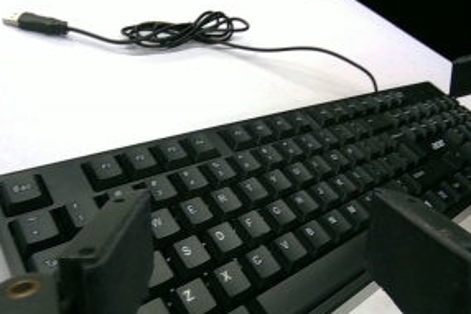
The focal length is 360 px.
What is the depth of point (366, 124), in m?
0.284
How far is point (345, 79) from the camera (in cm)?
38.3
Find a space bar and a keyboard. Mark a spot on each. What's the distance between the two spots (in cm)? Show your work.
Space bar: pixel (287, 301), depth ≈ 15.9 cm
Keyboard: pixel (259, 183), depth ≈ 20.1 cm
Difference in the image plane ≈ 5.4 cm
Depth difference = 20.1 − 15.9 = 4.2 cm
Straight-line distance = √(difference in the image plane² + depth difference²) = √(5.4² + 4.2²) = 6.8 cm
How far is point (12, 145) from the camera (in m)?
0.198
